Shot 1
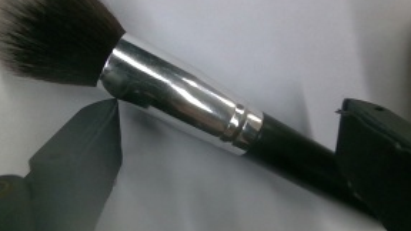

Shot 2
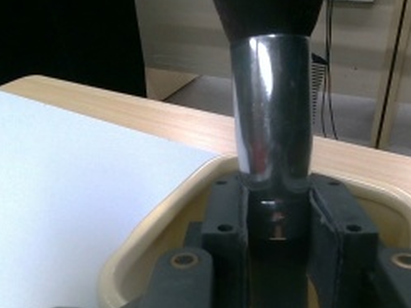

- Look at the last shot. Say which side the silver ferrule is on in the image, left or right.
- Right
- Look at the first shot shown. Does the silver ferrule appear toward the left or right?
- Left
